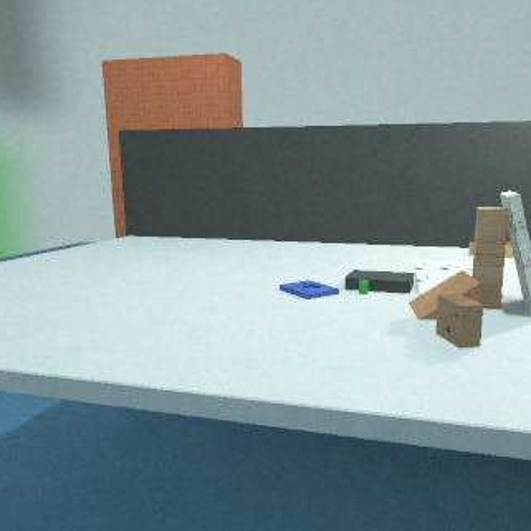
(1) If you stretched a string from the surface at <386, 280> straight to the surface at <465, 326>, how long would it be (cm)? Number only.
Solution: 32
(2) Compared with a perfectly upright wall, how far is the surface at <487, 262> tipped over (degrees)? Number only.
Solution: 0
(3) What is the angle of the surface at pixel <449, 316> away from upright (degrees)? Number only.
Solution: 0
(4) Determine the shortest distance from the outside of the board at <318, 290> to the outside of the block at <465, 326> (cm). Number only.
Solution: 27
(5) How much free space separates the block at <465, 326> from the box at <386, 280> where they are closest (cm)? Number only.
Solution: 23
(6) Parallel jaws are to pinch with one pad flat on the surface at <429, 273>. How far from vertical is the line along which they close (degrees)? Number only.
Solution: 16
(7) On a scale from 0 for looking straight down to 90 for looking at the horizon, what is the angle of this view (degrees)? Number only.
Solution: 80
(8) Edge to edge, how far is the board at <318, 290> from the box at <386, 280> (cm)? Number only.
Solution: 3
